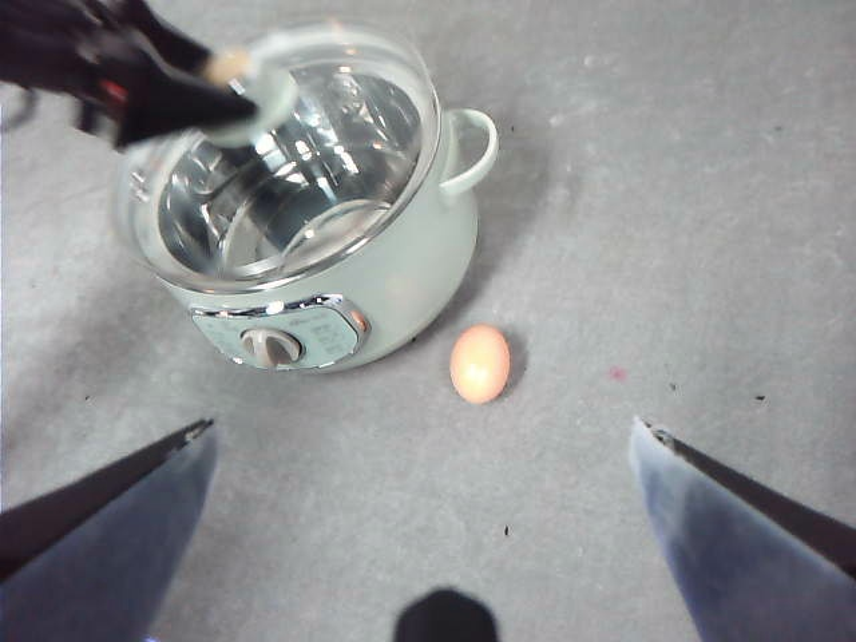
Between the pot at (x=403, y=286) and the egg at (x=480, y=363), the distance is 7 cm.
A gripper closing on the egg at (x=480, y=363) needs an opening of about 4 cm.
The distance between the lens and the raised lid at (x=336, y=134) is 50 cm.
